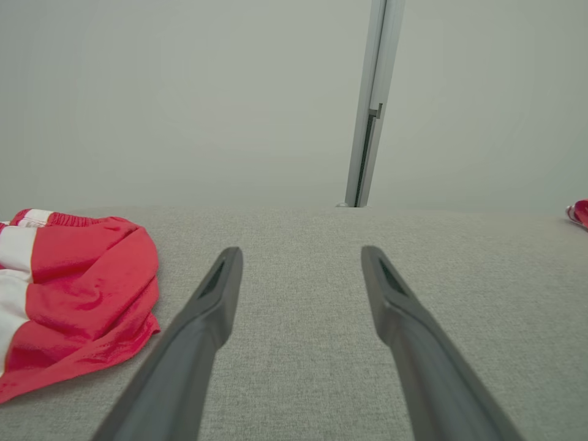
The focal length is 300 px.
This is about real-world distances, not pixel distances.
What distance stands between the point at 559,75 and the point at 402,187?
1.490 ft

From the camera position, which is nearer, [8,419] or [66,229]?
[8,419]

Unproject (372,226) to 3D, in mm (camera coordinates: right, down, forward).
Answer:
(111, 8, 423)

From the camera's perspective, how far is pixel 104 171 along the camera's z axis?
0.771 metres

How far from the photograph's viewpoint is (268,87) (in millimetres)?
703

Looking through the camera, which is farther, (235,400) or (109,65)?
(109,65)

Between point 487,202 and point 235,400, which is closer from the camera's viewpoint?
point 235,400

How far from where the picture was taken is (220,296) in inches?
3.10

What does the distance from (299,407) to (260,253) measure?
180 mm

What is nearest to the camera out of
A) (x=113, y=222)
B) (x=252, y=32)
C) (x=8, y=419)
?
(x=8, y=419)

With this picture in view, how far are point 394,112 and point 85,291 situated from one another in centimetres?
70.8

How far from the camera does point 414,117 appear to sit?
0.731 m

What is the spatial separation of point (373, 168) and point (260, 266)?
1.837 feet

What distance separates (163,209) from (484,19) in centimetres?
76.5

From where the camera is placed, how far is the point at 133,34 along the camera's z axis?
0.645 meters

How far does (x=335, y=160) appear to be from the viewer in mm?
788

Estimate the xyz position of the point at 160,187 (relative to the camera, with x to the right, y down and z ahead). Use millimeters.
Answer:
(-345, -86, 798)

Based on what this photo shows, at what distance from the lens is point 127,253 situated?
28.4cm

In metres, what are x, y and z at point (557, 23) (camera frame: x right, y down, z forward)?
(0.594, -0.448, 0.641)

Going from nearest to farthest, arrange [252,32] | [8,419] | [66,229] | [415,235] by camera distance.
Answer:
[8,419], [66,229], [415,235], [252,32]

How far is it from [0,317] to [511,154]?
999 millimetres

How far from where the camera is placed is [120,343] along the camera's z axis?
213mm

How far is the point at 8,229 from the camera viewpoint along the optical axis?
0.279 m
